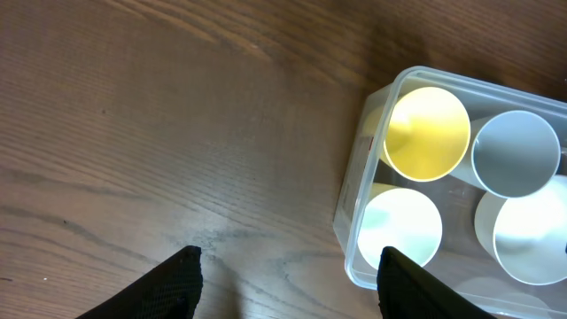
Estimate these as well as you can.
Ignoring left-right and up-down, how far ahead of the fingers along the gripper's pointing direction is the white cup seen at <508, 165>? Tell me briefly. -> 0.174 meters.
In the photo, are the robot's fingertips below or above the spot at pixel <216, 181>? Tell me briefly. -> In the photo, the robot's fingertips are below the spot at pixel <216, 181>.
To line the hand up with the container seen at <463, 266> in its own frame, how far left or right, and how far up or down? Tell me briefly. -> Move 0.220 meters to the right and 0.201 meters down.
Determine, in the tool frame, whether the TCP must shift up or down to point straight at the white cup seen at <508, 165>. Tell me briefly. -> Move down.
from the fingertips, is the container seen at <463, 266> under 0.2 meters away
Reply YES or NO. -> NO.
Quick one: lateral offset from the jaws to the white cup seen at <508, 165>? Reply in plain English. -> 0.215 meters to the right to line up with the white cup seen at <508, 165>.
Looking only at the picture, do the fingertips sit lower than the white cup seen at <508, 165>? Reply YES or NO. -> YES.
